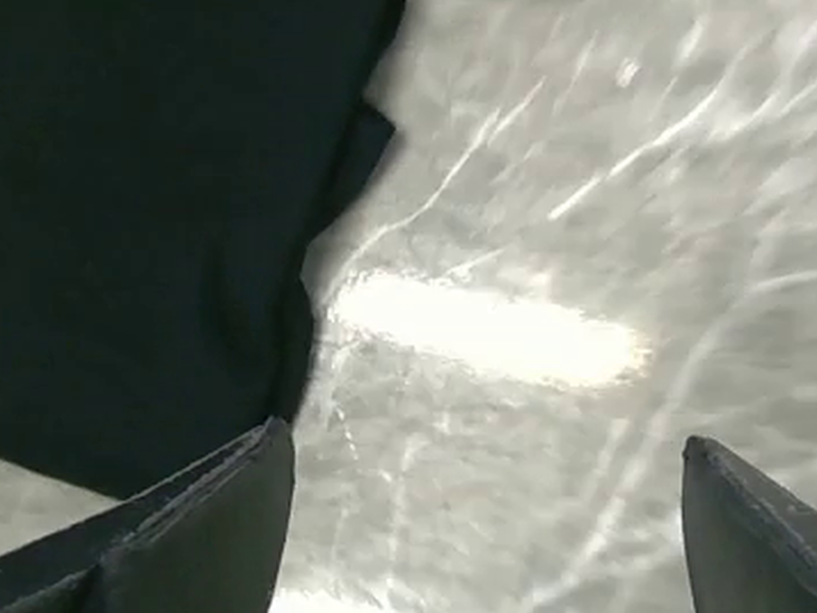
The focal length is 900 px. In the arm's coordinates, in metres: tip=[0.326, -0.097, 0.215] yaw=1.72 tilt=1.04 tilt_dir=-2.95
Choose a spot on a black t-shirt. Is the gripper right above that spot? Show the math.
Black t-shirt: pixel (69, 184)
Spot straight below the gripper: (541, 476)
Gap right in the image ≈ -0.191 m
Gap up in the image ≈ 0.113 m
Image right, in the arm's axes = (cos(yaw), sin(yaw)) = (cos(1.72), sin(1.72)) = (-0.149, 0.989)
Image up, in the arm's axes = (-sin(yaw), cos(yaw)) = (-0.989, -0.149)
Move = gap right × image right + gap up × image up = -0.191 × (-0.149, 0.989) + 0.113 × (-0.989, -0.149) = (-0.083, -0.206) m
Target = tip + move = (0.326, -0.097) + (-0.083, -0.206) = (0.243, -0.303) m
Length of the move = √((-0.083)² + (-0.206)²) = 0.222 m
Lined up (within 0.02 m)? 0.222 ≥ 0.02, so no
